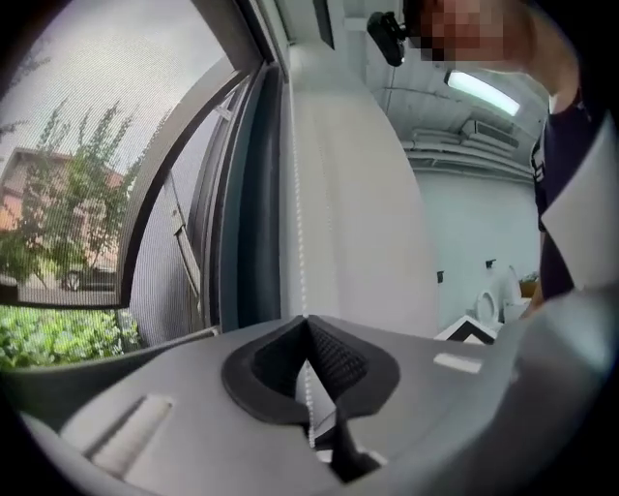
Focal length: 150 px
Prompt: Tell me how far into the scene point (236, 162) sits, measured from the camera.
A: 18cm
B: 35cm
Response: A

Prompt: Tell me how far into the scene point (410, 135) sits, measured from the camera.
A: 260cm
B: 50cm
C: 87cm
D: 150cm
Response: D

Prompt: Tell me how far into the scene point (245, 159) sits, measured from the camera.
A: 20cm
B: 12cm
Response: A

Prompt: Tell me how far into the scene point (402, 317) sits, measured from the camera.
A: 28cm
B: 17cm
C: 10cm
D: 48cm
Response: B

